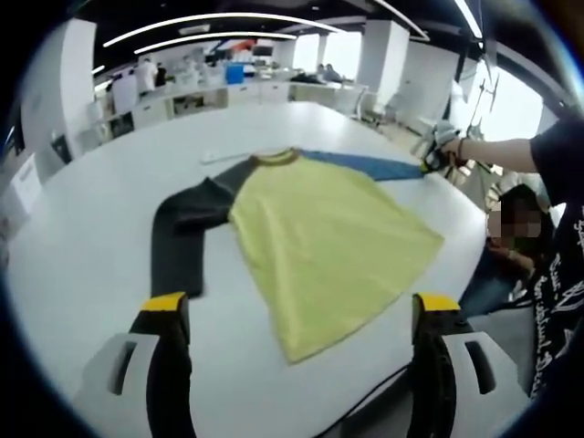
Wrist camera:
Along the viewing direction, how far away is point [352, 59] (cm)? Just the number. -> 374.0
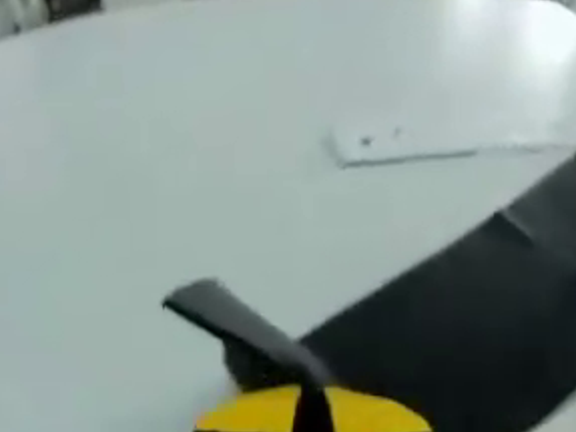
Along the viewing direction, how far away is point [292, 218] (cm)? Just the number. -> 30.2
